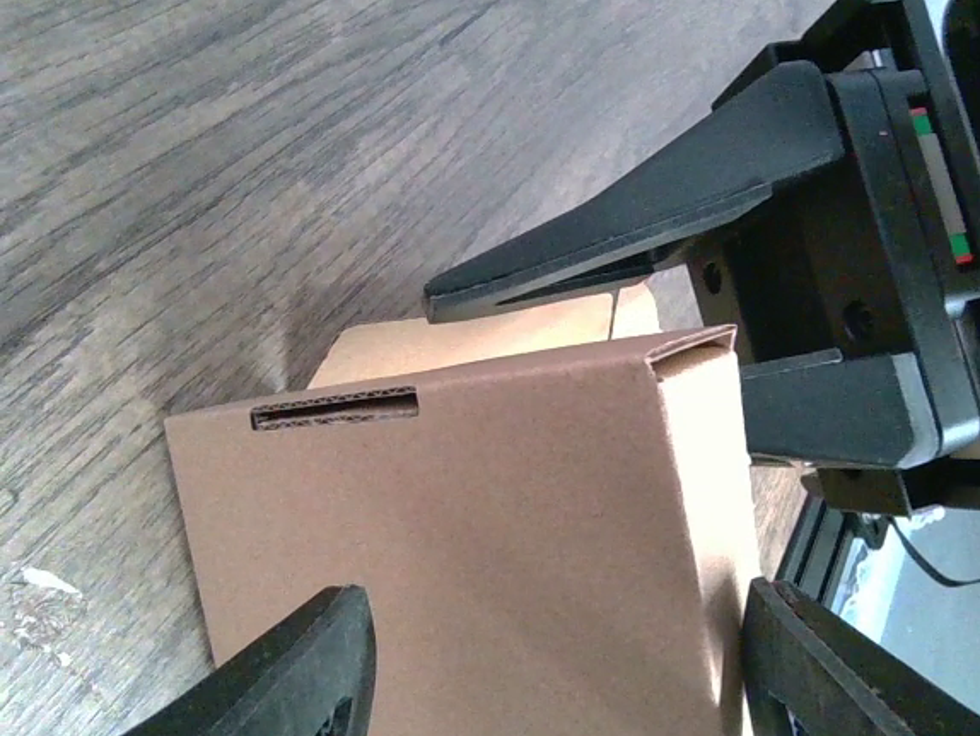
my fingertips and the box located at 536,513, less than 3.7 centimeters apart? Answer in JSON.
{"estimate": true}
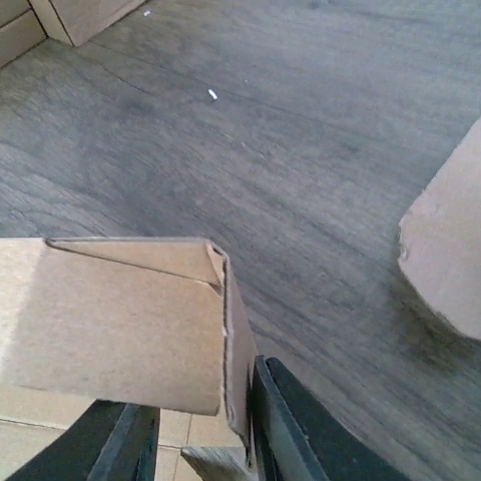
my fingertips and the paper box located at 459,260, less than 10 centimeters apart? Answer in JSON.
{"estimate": false}
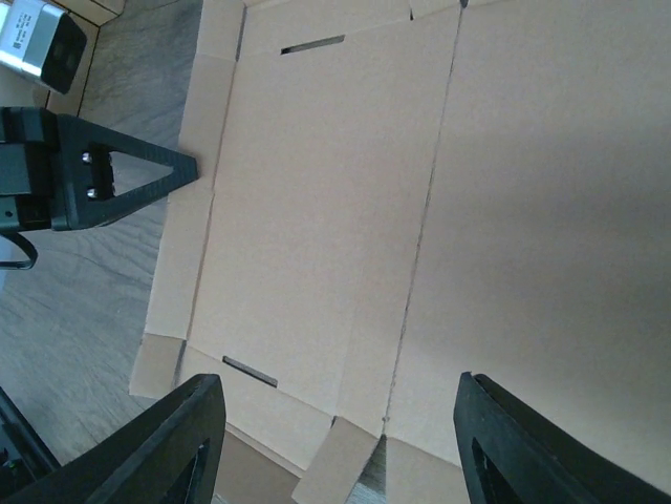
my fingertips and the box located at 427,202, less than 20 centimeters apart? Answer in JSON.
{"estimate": true}
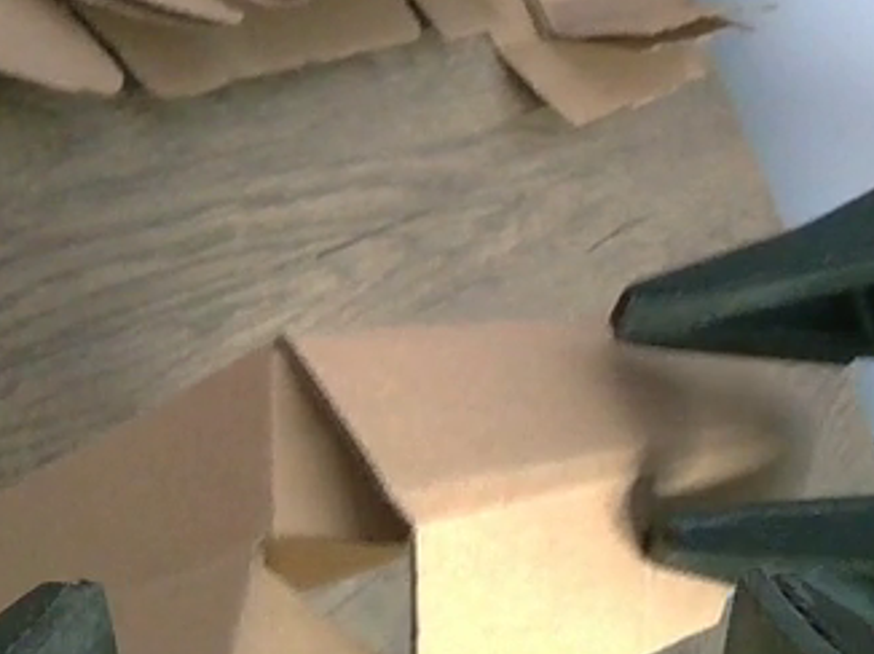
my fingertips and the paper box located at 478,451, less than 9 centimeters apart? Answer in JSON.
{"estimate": true}
